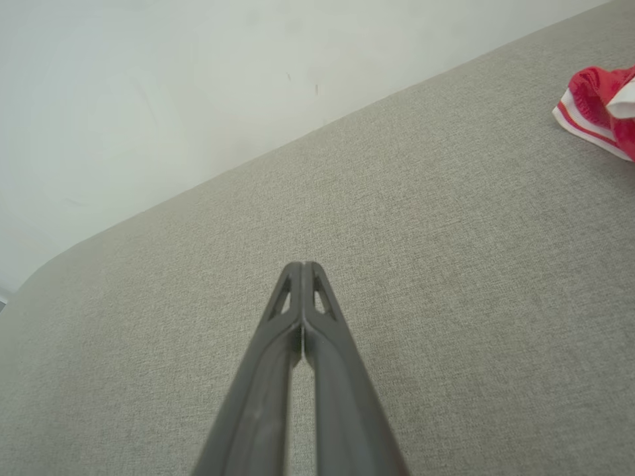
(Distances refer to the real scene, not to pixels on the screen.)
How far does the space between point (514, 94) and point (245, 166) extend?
0.981 feet

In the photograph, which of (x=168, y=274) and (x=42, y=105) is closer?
(x=168, y=274)

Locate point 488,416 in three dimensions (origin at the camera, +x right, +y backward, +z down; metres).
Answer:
(0.073, -0.138, 0.076)

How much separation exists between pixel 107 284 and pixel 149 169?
336 mm

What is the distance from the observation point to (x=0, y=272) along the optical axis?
32.13 inches

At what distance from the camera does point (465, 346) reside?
15.7 cm

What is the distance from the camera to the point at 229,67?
49.1 cm

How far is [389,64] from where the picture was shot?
48.8 centimetres

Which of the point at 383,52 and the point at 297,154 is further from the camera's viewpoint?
the point at 383,52

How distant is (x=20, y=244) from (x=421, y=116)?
0.932 metres

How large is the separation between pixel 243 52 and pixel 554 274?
49.1 cm

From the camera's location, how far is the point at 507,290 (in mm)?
163

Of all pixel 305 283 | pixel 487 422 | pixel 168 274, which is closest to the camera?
pixel 305 283

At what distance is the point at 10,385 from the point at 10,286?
768 millimetres

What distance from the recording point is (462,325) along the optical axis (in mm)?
162

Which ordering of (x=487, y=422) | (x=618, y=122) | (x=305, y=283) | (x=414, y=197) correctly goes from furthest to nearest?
(x=414, y=197)
(x=618, y=122)
(x=487, y=422)
(x=305, y=283)

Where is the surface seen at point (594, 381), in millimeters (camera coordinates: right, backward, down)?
(113, -129, 59)

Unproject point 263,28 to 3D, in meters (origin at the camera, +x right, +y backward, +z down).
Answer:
(-0.077, -0.457, -0.300)

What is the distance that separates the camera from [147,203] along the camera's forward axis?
665mm

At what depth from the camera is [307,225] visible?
0.256 m

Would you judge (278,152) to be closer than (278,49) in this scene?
Yes

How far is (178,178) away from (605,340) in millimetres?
648

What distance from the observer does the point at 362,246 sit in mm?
218
